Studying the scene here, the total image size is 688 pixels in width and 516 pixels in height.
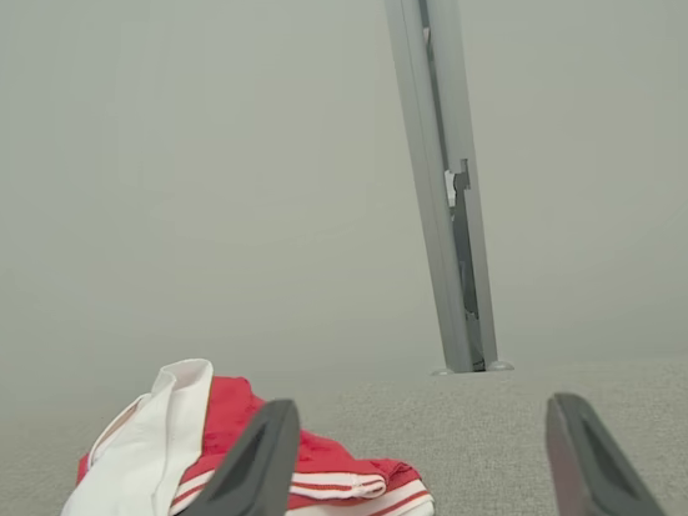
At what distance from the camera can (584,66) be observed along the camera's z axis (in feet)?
2.18

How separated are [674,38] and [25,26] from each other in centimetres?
73.3

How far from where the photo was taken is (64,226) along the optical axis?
2.899 ft

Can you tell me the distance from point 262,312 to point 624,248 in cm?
46.5

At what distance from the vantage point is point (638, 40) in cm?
64.3

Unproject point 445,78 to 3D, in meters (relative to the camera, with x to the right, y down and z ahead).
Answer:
(0.111, -0.196, 0.713)

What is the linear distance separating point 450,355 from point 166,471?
57.3 cm

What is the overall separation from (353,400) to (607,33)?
46.3 cm

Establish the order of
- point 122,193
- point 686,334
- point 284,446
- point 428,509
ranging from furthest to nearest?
1. point 122,193
2. point 686,334
3. point 428,509
4. point 284,446

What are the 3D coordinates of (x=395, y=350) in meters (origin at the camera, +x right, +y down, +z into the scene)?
(0.065, 0.121, 0.812)

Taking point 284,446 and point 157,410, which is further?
point 157,410

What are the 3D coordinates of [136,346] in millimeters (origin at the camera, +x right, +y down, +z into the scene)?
(-296, 128, 911)

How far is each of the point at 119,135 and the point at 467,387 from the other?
572 mm

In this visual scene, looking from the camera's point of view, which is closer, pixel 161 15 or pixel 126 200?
pixel 161 15

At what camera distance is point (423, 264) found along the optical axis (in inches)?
30.41

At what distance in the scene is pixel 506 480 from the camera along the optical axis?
318 millimetres

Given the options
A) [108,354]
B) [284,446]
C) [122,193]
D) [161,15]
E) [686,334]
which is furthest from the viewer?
[108,354]

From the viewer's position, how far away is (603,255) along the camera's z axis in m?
0.71

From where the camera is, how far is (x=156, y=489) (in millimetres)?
256

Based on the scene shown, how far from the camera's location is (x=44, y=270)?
913 millimetres

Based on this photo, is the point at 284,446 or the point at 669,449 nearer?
the point at 284,446

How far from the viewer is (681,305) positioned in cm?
69.7

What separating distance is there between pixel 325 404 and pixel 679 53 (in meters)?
0.51
